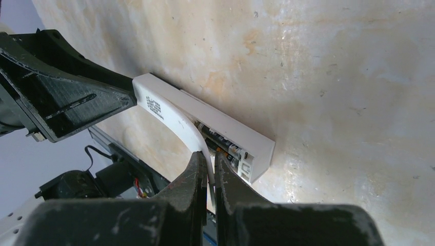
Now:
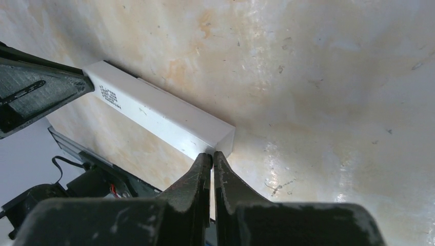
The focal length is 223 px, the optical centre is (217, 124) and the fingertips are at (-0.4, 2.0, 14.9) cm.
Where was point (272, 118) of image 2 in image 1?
[307, 138]
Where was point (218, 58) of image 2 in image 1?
[259, 74]
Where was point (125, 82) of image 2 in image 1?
[169, 93]
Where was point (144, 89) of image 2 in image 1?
[186, 100]
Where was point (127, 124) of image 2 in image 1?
[159, 125]
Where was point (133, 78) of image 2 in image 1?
[176, 90]
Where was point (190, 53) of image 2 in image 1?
[231, 67]
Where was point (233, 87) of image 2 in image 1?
[271, 104]
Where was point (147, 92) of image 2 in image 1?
[189, 103]
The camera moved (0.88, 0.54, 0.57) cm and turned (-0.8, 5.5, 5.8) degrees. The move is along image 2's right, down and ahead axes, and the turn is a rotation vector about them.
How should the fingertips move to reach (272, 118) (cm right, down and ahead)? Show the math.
In image 1: (307, 138)
Lens distortion: small
Without the rotation = (307, 138) rotated by (0.8, -5.5, -5.8) degrees = (284, 127)
Shift in x = 284 - 272 = 12 px
Pixels from centre = 284 - 217 = 67 px
Depth = (focal length · move right - pixels from centre · move ahead) / shift = (223 · 0.88 - 67 · 0.57) / 12 = (196.24 - 38.19) / 12 = 158.05 / 12 = 13.2 cm
Right of the camera = (x - centre x) · depth / focal length = (272 - 217) · 13.2 / 223 = 3.3 cm
Down from the camera = (y - centre y) · depth / focal length = (118 - 124) · 13.2 / 223 = -0.4 cm
Offset = (right, down, depth) - fingertips = (3.3, -0.4, 13.2) - (-0.4, 2.0, 14.9) = (3.7, -2.4, -1.7) cm
If I closed now, would that point be between the fingertips? no
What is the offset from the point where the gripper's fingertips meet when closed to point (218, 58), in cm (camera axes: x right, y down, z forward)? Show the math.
In image 1: (259, 74)
Lens distortion: small
Without the rotation = (259, 74) rotated by (0.8, -5.5, -5.8) degrees = (232, 68)
Shift in x = 232 - 218 = 14 px
Pixels from centre = 232 - 217 = 15 px
Depth = (focal length · move right - pixels from centre · move ahead) / shift = (223 · 0.88 - 15 · 0.57) / 14 = (196.24 - 8.55) / 14 = 187.69 / 14 = 13.4 cm
Right of the camera = (x - centre x) · depth / focal length = (218 - 217) · 13.4 / 223 = 0.1 cm
Down from the camera = (y - centre y) · depth / focal length = (58 - 124) · 13.4 / 223 = -4.0 cm
Offset = (right, down, depth) - fingertips = (0.1, -4.0, 13.4) - (-0.4, 2.0, 14.9) = (0.5, -6.0, -1.5) cm
If I closed now, would that point be between the fingertips? no
